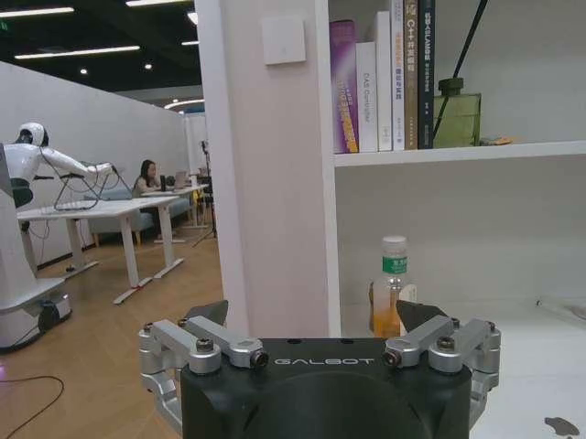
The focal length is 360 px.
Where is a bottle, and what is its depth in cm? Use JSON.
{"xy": [391, 283], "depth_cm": 59.5}
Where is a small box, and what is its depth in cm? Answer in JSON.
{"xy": [284, 36], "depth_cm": 73.2}
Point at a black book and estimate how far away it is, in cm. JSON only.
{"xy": [426, 45], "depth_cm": 54.6}
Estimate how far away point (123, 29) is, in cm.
527.8
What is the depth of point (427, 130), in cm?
57.1
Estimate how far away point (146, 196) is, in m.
4.42
